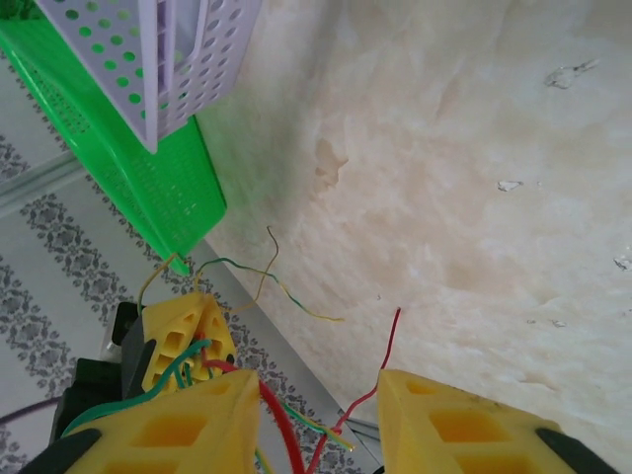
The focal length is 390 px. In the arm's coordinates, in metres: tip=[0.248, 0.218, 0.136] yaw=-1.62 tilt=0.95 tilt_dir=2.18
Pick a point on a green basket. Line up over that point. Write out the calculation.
Green basket: at (168, 192)
Where the gripper would land: (570, 146)
Error right in the picture ≈ -0.283 m
Error up in the picture ≈ -0.205 m
Picture right, in the arm's axes = (cos(yaw), sin(yaw)) = (cos(-1.62), sin(-1.62)) = (-0.049, -0.999)
Picture up, in the arm's axes = (-sin(yaw), cos(yaw)) = (0.999, -0.049)
Move = error right × picture right + error up × picture up = -0.283 × (-0.049, -0.999) + (-0.205) × (0.999, -0.049) = (-0.191, 0.293) m
Goal = tip + move = (0.248, 0.218) + (-0.191, 0.293) = (0.057, 0.511) m
Distance to move = √((-0.191)² + 0.293²) = 0.350 m
Lined up before moving (within 0.02 m)? 0.350 ≥ 0.02, so no
